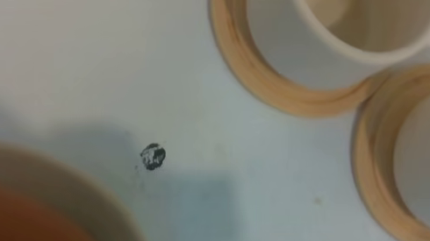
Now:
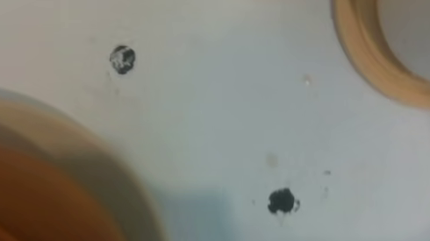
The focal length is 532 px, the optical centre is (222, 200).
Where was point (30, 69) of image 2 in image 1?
[65, 150]
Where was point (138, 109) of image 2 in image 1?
[157, 204]
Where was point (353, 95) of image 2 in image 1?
[358, 227]
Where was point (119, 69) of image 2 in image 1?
[148, 165]
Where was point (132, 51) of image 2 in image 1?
[163, 150]
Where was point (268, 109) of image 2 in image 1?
[278, 226]
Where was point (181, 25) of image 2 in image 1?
[213, 135]
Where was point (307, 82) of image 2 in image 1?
[318, 207]
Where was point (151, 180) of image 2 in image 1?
out of view
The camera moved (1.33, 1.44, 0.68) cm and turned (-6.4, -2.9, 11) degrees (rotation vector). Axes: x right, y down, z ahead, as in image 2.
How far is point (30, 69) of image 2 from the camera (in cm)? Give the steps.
In image 1: (65, 150)
Lens distortion: small
Corrected for the turn = (65, 150) rotated by (6.4, 2.9, -11) degrees = (80, 119)
Shift in x = 80 - 30 = 50 px
Pixels from centre = 80 - 222 = -142 px
Depth = (focal length * move right - pixels from centre * move ahead) / shift = (532 * 1.33 - (-142) * 0.68) / 50 = (707.56 - (-96.56)) / 50 = 804.12 / 50 = 16.1 cm
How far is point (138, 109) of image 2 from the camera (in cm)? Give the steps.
In image 1: (157, 204)
Lens distortion: small
Corrected for the turn = (157, 204) rotated by (6.4, 2.9, -11) degrees = (180, 155)
Shift in y = 155 - 109 = 46 px
Pixels from centre = 155 - 200 = -45 px
Depth = (focal length * move down - pixels from centre * move ahead) / shift = (532 * 1.44 - (-45) * 0.68) / 46 = (766.08 - (-30.6)) / 46 = 796.68 / 46 = 17.3 cm
